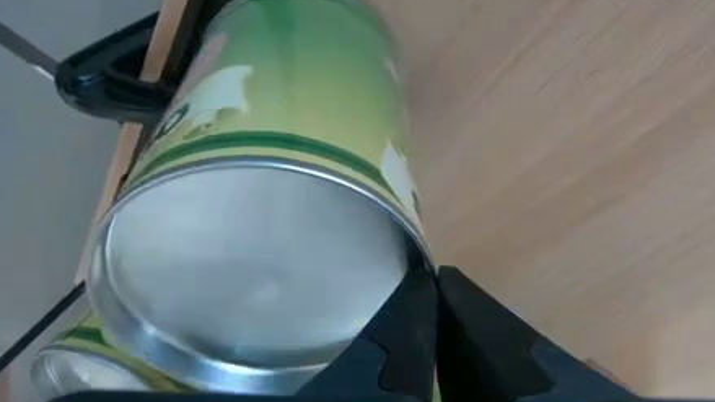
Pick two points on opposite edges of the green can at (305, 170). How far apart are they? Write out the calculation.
Actual span ~ 11.6 cm
Edges: (189, 383), (385, 26)
Span in pixels = sqrt((385 - 189)**2 + (383 - 26)**2) = 407 px
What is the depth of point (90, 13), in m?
1.351
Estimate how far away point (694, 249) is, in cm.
19.0
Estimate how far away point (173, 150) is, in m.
0.102
